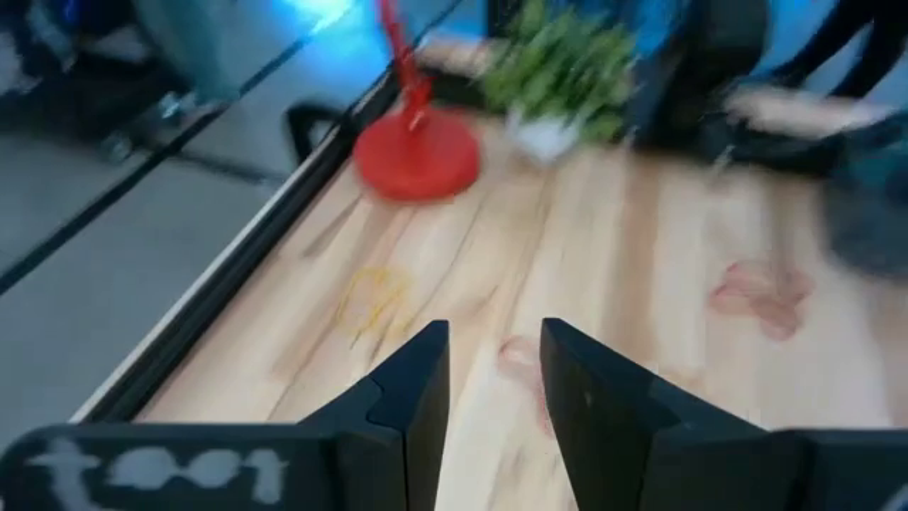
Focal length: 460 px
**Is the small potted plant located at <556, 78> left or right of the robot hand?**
right

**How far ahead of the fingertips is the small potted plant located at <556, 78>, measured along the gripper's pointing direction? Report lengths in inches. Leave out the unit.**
15.3

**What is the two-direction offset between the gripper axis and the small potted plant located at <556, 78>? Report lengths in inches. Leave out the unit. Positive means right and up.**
(3.4, 2.7)

